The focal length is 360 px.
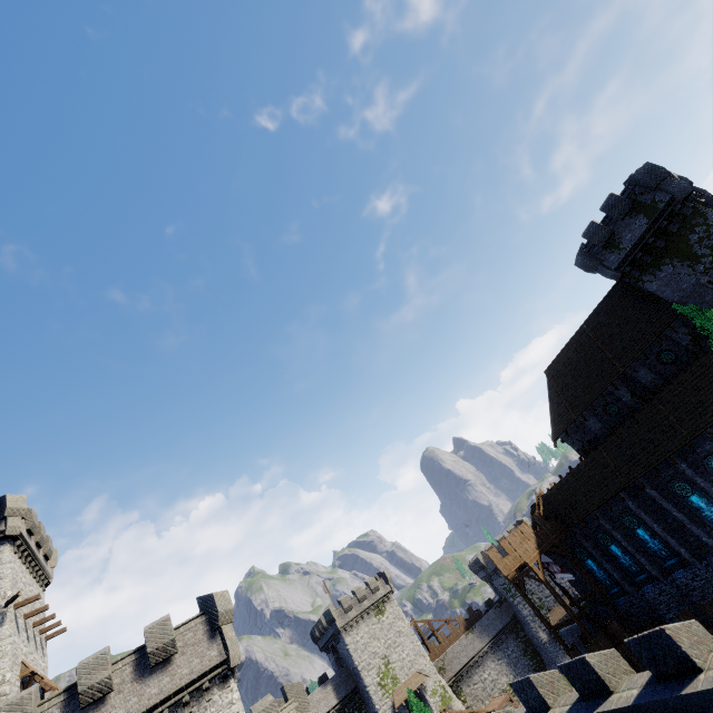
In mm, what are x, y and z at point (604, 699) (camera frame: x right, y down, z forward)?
(7181, 9925, 10328)

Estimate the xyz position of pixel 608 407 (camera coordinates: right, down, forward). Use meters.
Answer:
(21.78, 4.37, 30.77)

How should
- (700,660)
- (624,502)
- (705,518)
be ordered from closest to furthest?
(700,660), (705,518), (624,502)

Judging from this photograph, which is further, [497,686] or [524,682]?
[497,686]

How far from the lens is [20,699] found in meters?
16.9

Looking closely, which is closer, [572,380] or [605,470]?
[605,470]

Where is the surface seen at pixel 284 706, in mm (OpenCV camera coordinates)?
(-4715, 22989, 23391)

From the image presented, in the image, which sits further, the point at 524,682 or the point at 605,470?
the point at 605,470

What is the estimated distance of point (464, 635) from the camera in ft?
177

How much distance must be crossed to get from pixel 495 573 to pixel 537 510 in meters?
34.4

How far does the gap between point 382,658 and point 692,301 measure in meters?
54.9

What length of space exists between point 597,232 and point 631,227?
6.85ft

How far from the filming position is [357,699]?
47.3 meters

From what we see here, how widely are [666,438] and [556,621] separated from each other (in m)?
44.1

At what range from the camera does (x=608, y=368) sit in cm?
3014

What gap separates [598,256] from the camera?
28.7 m

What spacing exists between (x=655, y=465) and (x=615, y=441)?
11.7 ft

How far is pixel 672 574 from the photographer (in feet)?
86.8

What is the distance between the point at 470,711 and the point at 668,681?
5272cm

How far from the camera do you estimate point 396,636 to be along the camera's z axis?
5119 centimetres

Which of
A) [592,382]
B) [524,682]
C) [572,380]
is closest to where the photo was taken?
[524,682]

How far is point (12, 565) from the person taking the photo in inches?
1020

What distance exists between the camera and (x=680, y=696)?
8.30 m
